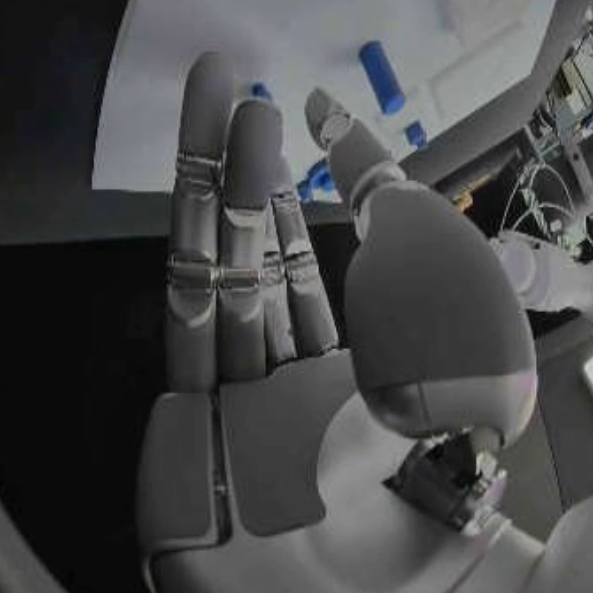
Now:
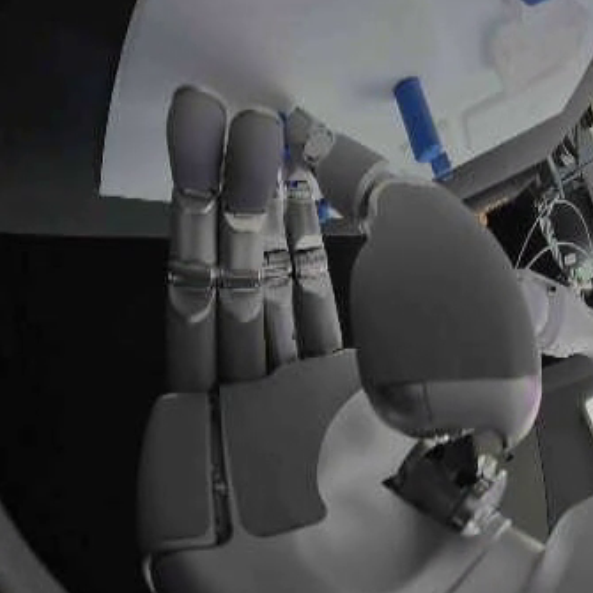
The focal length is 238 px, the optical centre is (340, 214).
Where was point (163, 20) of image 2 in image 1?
[156, 6]
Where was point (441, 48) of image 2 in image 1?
[400, 16]
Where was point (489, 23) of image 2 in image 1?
out of view
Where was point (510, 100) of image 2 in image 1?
[475, 62]
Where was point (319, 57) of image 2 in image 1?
[291, 32]
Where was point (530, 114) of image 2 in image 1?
[497, 77]
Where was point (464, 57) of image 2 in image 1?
[423, 22]
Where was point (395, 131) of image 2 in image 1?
[367, 101]
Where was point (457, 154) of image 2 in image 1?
[430, 123]
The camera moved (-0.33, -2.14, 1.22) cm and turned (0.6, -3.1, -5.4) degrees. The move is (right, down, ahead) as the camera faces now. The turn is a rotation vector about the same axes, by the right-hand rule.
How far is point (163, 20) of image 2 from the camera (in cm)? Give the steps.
Same point in image 1: (156, 6)
Lens distortion: too large to triangulate
Depth by eye ≈ 6.5 cm
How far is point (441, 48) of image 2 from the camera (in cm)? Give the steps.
Same point in image 1: (400, 16)
Lens distortion: too large to triangulate
Depth by eye ≈ 12.7 cm
